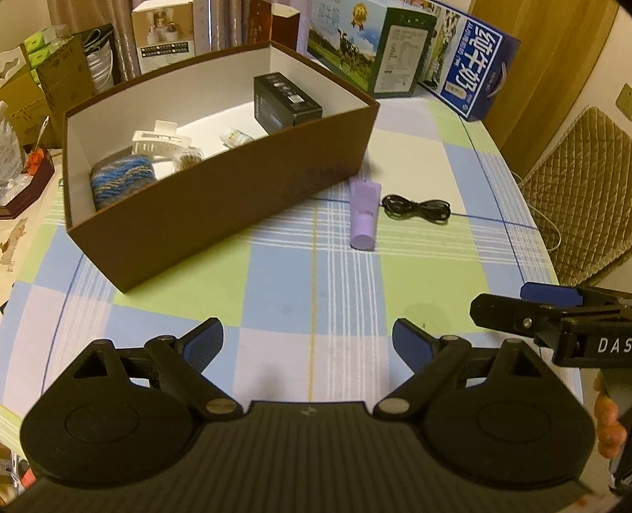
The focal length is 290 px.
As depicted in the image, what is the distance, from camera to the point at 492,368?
0.222 ft

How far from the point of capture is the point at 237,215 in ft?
1.006

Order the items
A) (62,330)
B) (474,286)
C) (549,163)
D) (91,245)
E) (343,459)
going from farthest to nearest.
1. (549,163)
2. (474,286)
3. (62,330)
4. (91,245)
5. (343,459)

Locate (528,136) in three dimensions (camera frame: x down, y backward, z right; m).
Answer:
(-0.382, -0.727, 0.736)

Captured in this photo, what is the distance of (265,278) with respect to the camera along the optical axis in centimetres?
30.5

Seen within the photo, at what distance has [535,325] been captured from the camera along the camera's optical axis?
0.112 m

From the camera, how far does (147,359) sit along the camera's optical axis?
8.1 cm

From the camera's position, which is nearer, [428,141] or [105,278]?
[105,278]

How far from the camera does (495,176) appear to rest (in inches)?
17.47

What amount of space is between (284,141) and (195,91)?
24.6 centimetres

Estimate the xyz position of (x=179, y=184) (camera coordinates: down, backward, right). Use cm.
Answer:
(-5.4, -22.2, -10.7)

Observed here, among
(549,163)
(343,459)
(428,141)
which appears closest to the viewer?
(343,459)

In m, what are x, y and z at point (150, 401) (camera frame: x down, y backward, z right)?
(0.036, -0.056, -0.037)

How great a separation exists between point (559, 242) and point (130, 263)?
3.290 ft

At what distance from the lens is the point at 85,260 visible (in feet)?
0.940

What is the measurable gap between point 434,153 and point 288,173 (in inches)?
11.37

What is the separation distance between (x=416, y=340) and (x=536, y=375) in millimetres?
54

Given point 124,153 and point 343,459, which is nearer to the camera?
point 343,459

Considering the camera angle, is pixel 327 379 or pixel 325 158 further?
pixel 325 158

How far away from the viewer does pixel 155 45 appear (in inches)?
16.90

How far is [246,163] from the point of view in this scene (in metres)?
0.254

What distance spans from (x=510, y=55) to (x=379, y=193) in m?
0.454

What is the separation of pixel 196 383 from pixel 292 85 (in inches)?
15.93
